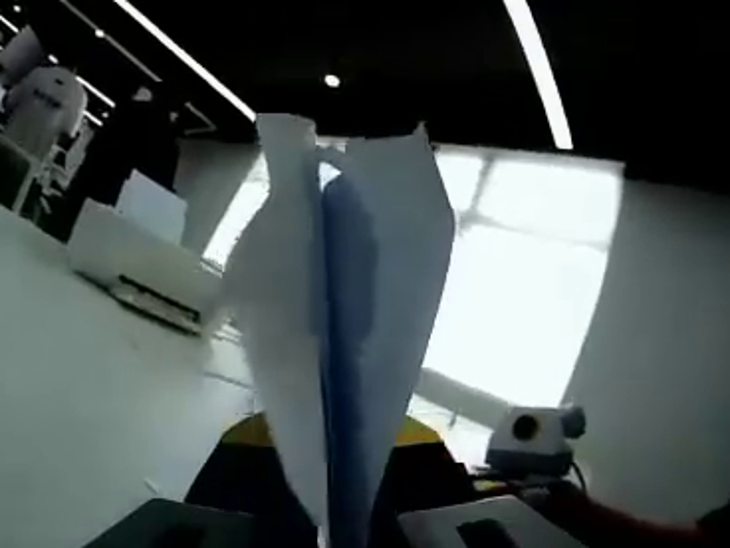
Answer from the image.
### How far from the camera would you say the point at (46, 505) is?
0.5 ft.

### How far from the camera would you say the point at (241, 151) is?
17.1 ft.

### How far from the camera would you say the point at (86, 24) is?
12.7 ft.

### How far from the camera would you say the point at (550, 358) is?
8.2 ft.

